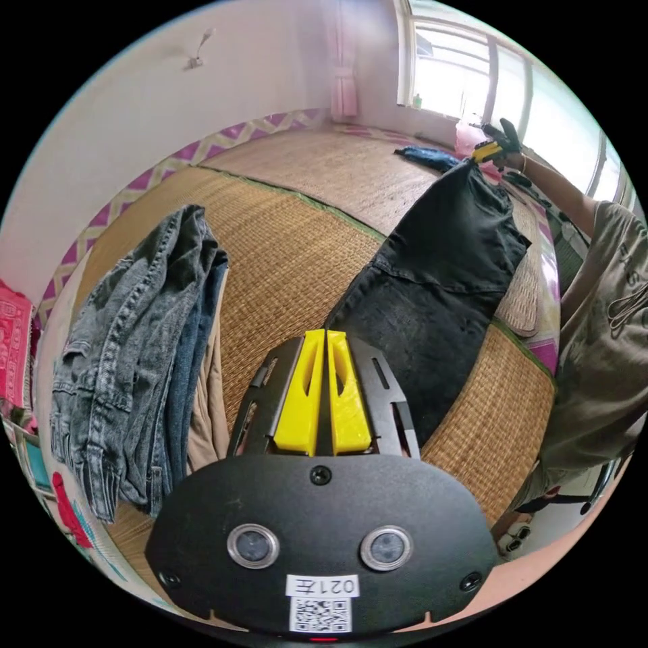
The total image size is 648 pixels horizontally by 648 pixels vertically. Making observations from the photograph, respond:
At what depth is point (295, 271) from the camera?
339 mm

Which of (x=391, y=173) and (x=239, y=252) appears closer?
(x=239, y=252)

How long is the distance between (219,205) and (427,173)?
33.85 inches

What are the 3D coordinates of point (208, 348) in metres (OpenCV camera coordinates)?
(-0.181, 0.027, 0.265)

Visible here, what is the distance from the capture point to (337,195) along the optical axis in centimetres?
47.4

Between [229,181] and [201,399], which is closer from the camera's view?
[201,399]

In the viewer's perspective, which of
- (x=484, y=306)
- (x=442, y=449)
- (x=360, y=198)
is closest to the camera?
(x=442, y=449)

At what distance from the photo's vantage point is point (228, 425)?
23.0 centimetres

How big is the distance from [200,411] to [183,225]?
275 mm

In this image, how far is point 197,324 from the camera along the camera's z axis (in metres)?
0.258

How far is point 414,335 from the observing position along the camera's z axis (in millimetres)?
276

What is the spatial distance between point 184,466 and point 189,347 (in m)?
0.164

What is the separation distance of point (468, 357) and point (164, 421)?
0.448 m

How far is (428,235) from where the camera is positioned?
0.373m

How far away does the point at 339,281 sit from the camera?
0.326 metres

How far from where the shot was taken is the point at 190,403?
0.204 metres

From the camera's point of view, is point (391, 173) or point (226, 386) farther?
point (391, 173)

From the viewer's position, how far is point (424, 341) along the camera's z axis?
27.1 centimetres

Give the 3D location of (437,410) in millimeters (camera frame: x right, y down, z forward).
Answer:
(157, 110, 226)

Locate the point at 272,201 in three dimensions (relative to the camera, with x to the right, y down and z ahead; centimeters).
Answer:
(-15.2, -37.5, 46.5)

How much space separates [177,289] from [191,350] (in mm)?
91

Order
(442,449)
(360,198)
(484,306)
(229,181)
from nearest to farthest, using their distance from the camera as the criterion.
(442,449) → (484,306) → (360,198) → (229,181)

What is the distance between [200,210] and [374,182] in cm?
57.1
